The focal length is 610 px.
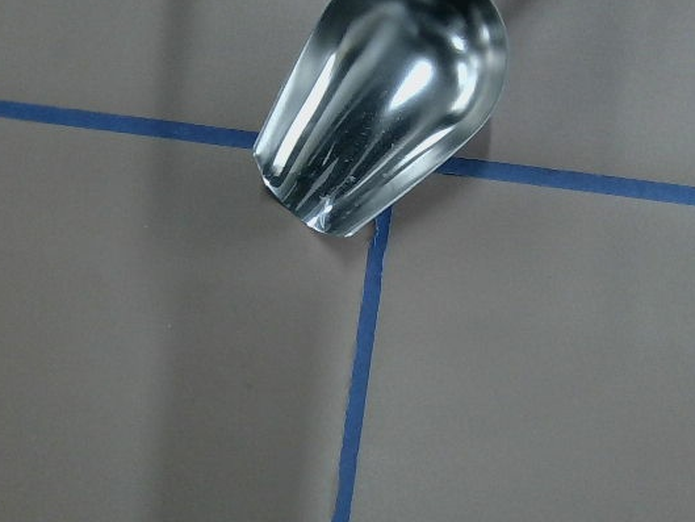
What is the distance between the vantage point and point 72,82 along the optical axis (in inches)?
13.86

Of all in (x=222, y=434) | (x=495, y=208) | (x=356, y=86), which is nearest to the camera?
(x=356, y=86)

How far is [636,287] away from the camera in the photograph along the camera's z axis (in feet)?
1.074

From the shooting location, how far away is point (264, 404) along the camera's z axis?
0.351 metres

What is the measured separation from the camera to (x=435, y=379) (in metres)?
0.340

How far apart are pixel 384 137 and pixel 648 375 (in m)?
0.193

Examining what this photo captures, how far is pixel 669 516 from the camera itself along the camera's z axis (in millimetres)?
332

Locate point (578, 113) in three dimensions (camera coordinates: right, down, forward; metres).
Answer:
(0.126, -0.080, 0.326)

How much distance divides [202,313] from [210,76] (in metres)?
0.135

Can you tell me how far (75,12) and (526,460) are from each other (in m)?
0.361

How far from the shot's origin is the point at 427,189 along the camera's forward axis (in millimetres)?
335

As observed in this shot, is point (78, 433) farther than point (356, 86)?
Yes

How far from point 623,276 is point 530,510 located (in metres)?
0.140

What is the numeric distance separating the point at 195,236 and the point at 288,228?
0.178ft

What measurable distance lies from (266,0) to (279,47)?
2.8cm

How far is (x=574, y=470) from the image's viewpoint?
1.100ft

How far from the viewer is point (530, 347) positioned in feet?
1.098

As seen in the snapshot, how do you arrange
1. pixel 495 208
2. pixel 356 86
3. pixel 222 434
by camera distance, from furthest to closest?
pixel 222 434 > pixel 495 208 > pixel 356 86

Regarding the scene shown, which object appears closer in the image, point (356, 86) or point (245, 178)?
point (356, 86)

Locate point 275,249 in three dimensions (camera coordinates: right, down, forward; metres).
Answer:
(-0.041, -0.007, 0.346)

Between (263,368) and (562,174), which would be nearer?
(562,174)

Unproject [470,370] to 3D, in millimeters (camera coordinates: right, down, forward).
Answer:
(69, 61, 338)

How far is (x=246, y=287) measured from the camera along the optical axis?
0.349 m
